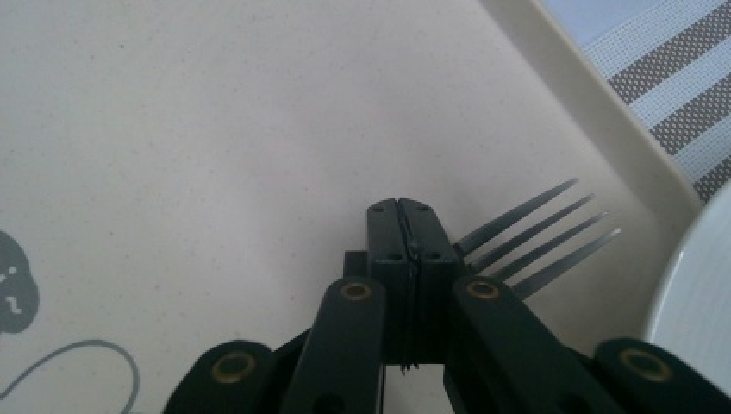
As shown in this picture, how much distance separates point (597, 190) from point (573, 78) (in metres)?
0.038

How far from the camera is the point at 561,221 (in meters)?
0.120

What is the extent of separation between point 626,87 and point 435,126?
0.254 feet

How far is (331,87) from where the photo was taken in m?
0.126

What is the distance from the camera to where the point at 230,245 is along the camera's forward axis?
0.367 feet

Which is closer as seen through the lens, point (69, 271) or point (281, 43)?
point (69, 271)

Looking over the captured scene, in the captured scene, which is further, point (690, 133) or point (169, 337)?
point (690, 133)

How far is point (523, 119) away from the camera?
128 millimetres

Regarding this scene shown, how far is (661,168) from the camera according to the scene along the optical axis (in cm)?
11.6

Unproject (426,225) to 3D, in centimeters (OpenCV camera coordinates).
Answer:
(1.4, 0.4, 8.7)

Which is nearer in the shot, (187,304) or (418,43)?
(187,304)

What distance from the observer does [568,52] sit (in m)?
0.123

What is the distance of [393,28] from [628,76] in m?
0.090

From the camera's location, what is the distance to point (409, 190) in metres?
0.120

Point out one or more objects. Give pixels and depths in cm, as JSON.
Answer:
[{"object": "beige tray", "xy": [214, 130], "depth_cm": 12.0}]

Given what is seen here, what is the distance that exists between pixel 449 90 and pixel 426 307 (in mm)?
83

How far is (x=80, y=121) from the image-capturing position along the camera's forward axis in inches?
4.64

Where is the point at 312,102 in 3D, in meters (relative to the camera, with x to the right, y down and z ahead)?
(-0.017, -0.035, 0.125)
